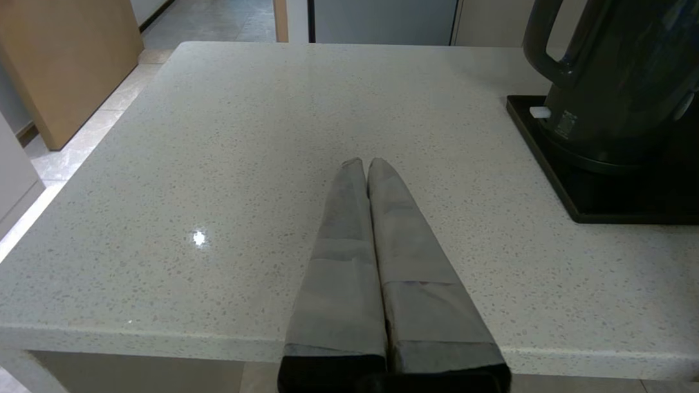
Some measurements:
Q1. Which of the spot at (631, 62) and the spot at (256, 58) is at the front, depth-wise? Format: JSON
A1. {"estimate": "spot at (631, 62)"}

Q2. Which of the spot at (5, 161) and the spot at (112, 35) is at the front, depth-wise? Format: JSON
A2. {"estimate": "spot at (5, 161)"}

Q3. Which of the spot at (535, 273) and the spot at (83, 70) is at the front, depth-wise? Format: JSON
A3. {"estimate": "spot at (535, 273)"}

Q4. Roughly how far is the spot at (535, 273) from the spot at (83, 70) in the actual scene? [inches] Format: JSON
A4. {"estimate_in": 100.7}

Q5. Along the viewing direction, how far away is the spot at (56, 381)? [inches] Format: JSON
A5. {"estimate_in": 15.0}

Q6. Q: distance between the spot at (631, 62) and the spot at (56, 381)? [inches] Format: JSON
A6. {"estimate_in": 24.8}

